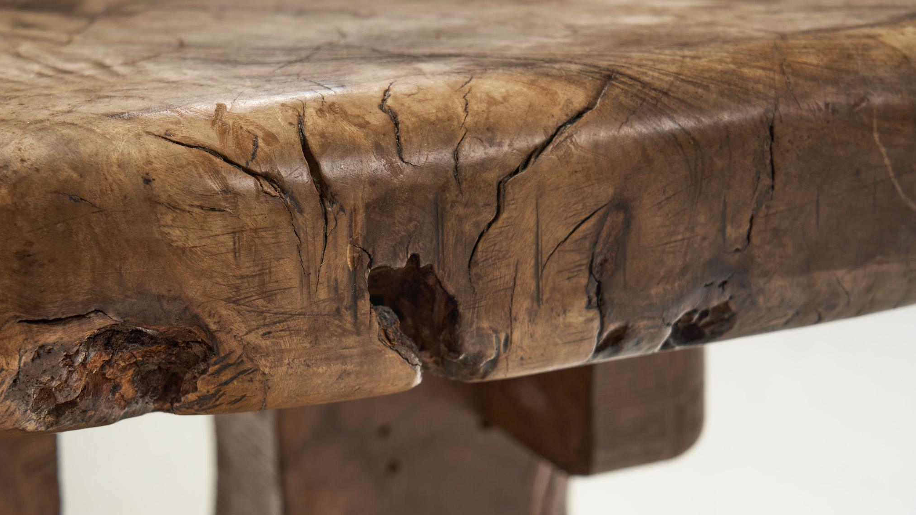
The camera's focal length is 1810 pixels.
the wood knot seen at (111, 375) measured length: 0.053 m.
sensor-to-wood knot seen at (111, 375) distance: 0.462 m.
